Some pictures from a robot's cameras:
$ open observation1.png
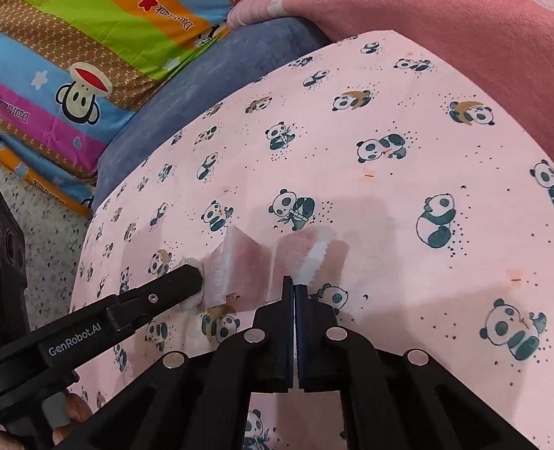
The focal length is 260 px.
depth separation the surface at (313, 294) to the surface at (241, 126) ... 12 cm
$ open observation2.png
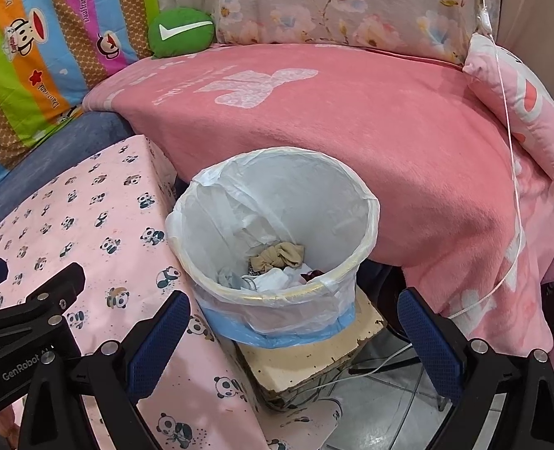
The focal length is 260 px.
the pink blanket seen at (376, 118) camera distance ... 38 cm
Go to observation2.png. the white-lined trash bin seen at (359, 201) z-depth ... 31 cm
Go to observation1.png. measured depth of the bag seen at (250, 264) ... 15 cm
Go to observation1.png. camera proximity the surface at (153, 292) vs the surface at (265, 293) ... the surface at (153, 292)
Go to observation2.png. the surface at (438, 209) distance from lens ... 29 cm
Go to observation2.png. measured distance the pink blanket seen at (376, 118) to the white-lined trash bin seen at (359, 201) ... 17 cm
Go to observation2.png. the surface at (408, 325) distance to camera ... 9 cm
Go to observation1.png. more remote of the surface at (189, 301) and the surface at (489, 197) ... the surface at (189, 301)
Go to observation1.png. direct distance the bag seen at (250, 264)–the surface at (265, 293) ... 2 cm
